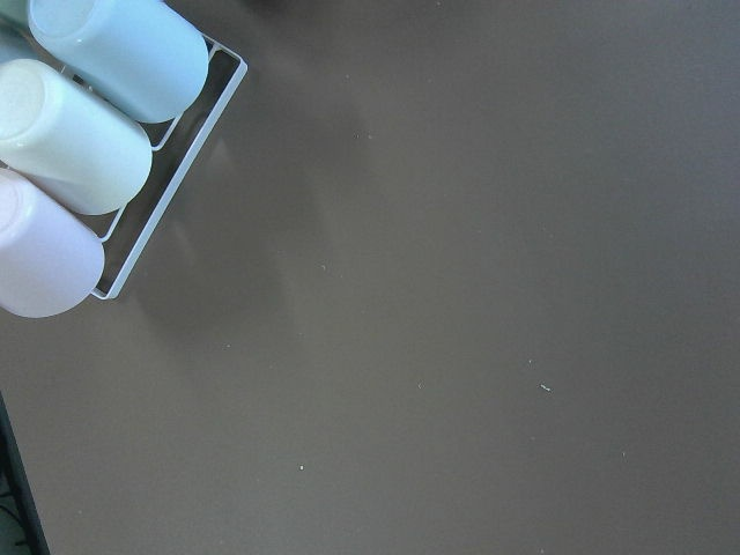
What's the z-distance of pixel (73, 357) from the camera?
45.9 centimeters
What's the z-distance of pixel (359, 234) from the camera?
43.6 centimeters
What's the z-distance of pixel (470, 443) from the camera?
43.1 centimeters
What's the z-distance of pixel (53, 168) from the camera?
30.7 centimeters
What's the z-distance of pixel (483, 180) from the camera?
42.7 centimeters
